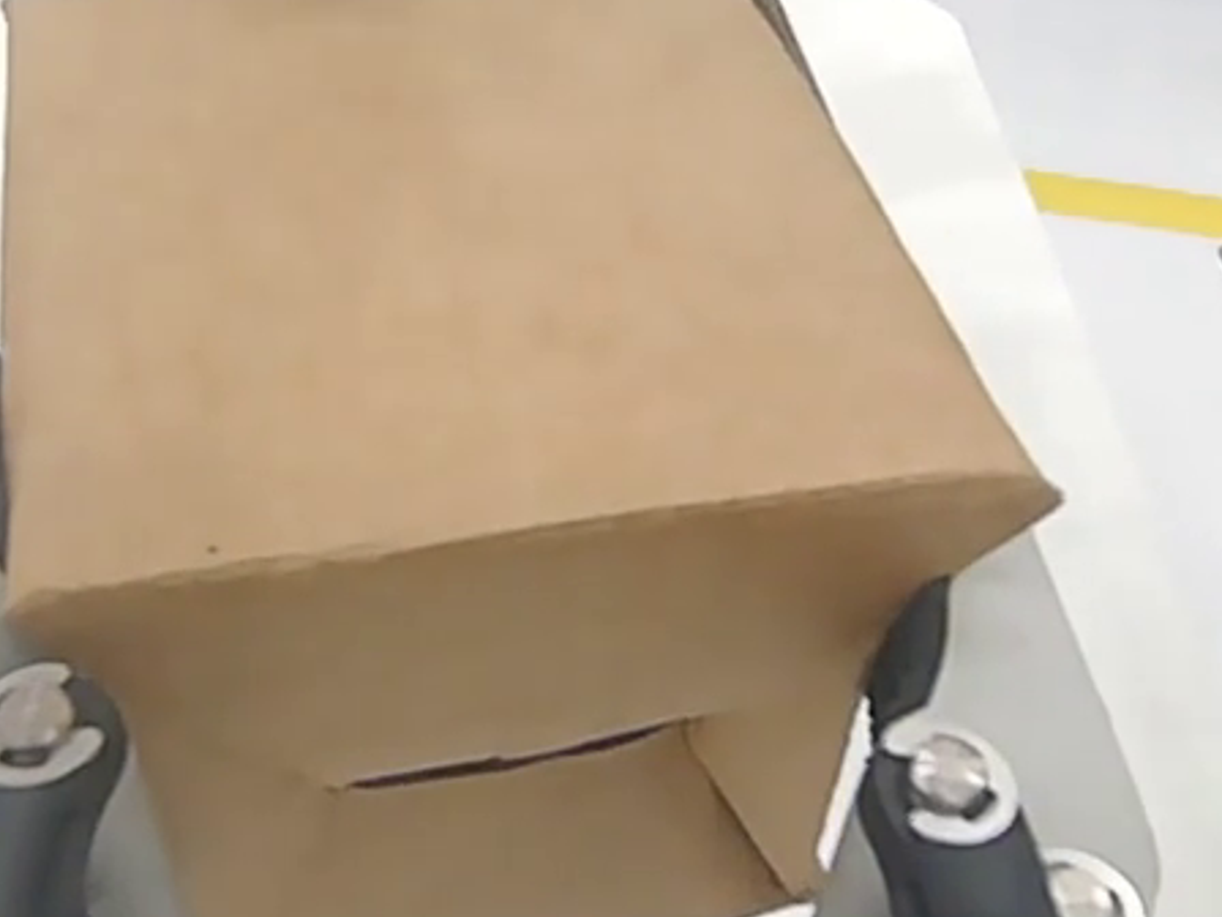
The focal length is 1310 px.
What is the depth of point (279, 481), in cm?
9.3
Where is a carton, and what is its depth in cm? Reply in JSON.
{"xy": [440, 298], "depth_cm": 10.7}
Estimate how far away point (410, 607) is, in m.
0.094
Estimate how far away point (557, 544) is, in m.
0.093
